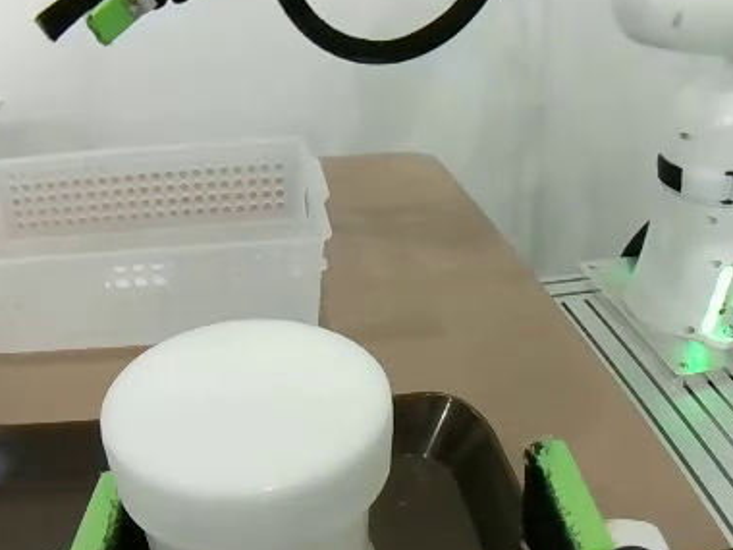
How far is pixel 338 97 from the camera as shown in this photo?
1.361 m

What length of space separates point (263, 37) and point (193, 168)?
79.0 centimetres

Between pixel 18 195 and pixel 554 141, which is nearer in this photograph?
pixel 18 195

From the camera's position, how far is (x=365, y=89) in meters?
1.371

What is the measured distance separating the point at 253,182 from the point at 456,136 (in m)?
0.938

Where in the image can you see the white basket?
[120,253]

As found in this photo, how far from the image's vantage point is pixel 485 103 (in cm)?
144.2

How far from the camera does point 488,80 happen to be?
4.672ft

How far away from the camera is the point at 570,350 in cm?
42.8

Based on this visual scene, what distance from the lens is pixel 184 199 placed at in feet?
1.924

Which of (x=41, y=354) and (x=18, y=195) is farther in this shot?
(x=18, y=195)

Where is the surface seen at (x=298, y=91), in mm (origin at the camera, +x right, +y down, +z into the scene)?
(-131, -359, 1336)

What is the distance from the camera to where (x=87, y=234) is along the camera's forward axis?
0.577 m

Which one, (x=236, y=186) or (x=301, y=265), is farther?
(x=236, y=186)

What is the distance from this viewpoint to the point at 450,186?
0.667 metres

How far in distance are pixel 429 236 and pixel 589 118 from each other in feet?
3.579

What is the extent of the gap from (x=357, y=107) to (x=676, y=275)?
2.781 feet

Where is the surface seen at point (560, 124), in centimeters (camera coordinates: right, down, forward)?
(43.6, -33.2, 150.2)
